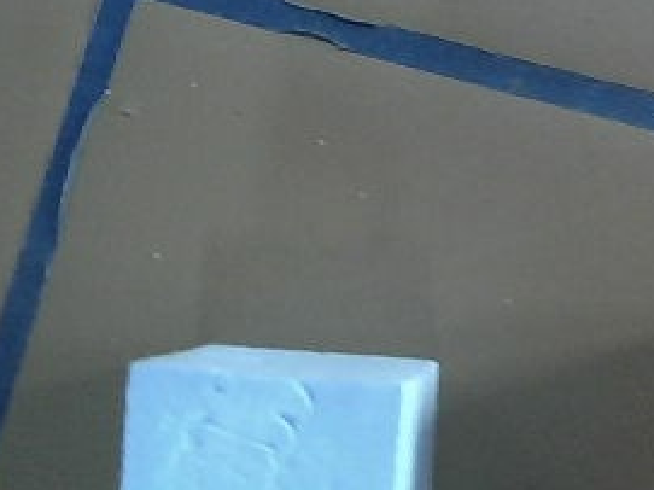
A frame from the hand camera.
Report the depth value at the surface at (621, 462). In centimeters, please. Around 28.5 centimeters
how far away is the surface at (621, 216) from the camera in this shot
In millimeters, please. Around 287 millimeters
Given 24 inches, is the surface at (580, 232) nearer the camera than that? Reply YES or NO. YES
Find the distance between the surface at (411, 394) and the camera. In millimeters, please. Around 245 millimeters
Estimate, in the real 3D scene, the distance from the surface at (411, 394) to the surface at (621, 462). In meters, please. Around 0.074 meters
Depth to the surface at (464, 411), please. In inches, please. Around 11.6 inches
